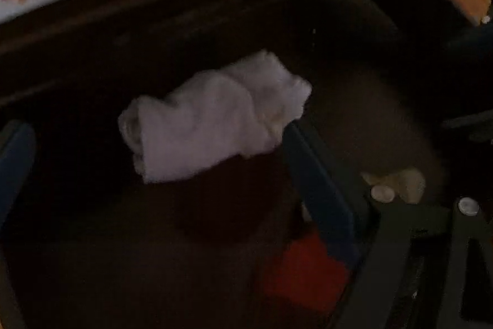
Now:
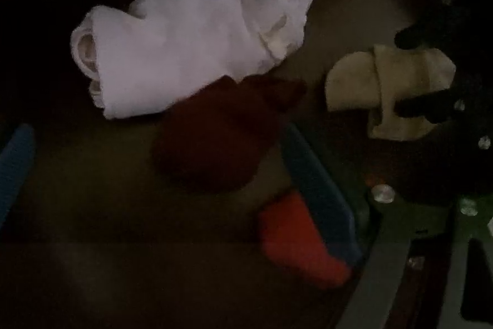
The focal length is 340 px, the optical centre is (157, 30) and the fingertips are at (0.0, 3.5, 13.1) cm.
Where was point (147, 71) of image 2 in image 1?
[178, 146]
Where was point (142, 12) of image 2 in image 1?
[175, 102]
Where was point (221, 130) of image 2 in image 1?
[233, 194]
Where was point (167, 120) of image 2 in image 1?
[191, 185]
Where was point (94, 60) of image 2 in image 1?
[138, 136]
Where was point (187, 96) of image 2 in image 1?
[208, 167]
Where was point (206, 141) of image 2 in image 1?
[221, 202]
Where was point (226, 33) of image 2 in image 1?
[239, 120]
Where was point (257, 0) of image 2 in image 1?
[264, 95]
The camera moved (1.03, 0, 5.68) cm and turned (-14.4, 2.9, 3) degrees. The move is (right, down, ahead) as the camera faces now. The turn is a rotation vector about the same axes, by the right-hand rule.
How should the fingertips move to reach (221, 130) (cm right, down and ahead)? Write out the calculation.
Match in image 1: (233, 194)
Lens distortion: too large to triangulate
Depth by eye ≈ 17.0 cm
Right of the camera ≈ 3.4 cm
Down from the camera ≈ 5.2 cm
From the fingertips = (right, down, depth) − fingertips = (3.4, 5.2, 17.0) − (0.0, 3.5, 13.1) = (3.4, 1.7, 3.9) cm
Would closing now pinch that exact spot? no
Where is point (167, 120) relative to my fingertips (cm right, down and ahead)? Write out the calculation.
Match in image 1: (191, 185)
Lens distortion: too large to triangulate
Depth by eye ≈ 17.6 cm
Right of the camera = (x − centre x) × depth ÷ focal length = (167 − 157) × 17.6 ÷ 340 = 0.5 cm
Down from the camera = (y − centre y) × depth ÷ focal length = (120 − 30) × 17.6 ÷ 340 = 4.7 cm
From the fingertips = (right, down, depth) − fingertips = (0.5, 4.7, 17.6) − (0.0, 3.5, 13.1) = (0.5, 1.2, 4.5) cm
Would closing now pinch that exact spot? no
